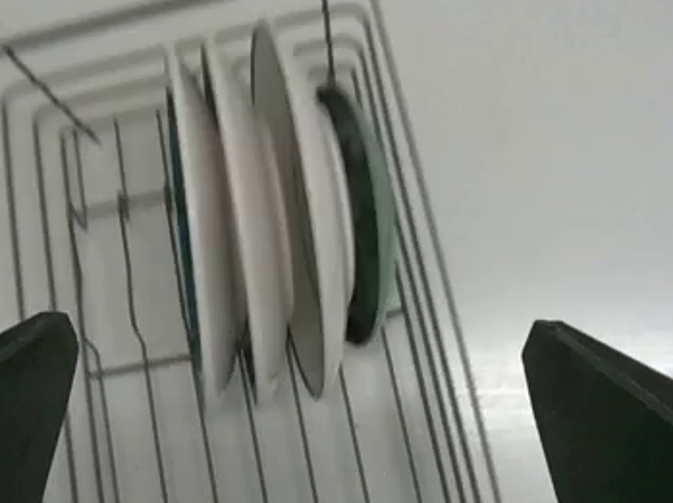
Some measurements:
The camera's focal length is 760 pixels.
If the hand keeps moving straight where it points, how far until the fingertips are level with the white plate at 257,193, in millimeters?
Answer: 155 mm
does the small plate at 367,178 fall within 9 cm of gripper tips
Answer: no
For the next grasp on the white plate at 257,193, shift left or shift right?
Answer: left
